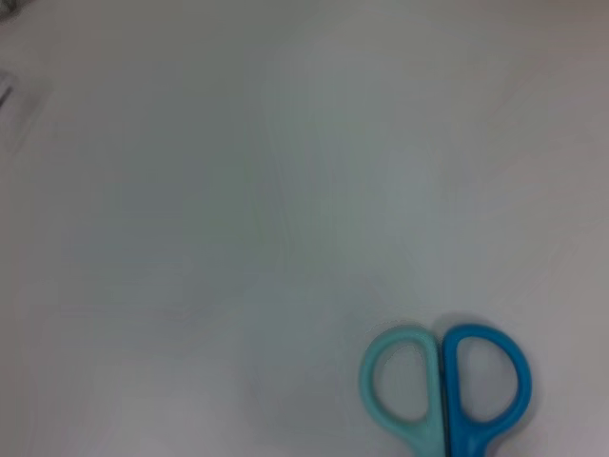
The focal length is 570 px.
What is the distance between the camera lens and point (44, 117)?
215 millimetres

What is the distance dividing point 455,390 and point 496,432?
1.7 cm

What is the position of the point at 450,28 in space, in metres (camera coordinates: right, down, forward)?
(0.048, -0.069, 0.200)

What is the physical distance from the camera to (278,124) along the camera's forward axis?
0.204m

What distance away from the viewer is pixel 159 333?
20.1cm

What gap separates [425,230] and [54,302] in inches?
5.22

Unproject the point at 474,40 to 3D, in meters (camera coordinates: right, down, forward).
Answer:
(0.056, -0.065, 0.198)

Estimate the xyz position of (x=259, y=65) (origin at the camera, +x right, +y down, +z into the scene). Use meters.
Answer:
(-0.018, -0.059, 0.207)

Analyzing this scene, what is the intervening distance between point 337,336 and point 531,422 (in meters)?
0.066

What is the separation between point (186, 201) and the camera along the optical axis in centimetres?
20.5

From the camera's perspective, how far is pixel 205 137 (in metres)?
0.206

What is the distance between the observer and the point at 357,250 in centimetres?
19.5

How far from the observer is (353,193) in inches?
7.78

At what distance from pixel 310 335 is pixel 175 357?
0.047m

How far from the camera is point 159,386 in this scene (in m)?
0.199

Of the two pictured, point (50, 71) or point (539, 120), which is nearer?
point (539, 120)

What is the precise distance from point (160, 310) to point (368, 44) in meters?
0.118

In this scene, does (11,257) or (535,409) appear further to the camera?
(11,257)

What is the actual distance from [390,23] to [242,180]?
75 mm

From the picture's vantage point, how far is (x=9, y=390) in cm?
20.5
